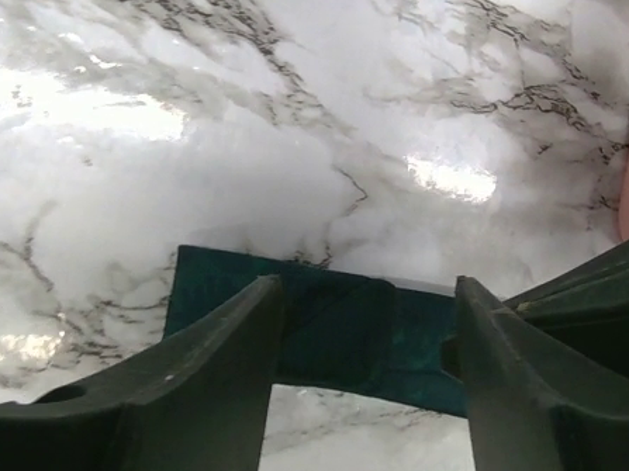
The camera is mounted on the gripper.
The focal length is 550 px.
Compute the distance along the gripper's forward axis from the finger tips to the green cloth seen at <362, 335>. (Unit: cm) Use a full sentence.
The forward distance from the fingertips along the gripper's axis to the green cloth seen at <362, 335> is 1.6 centimetres.
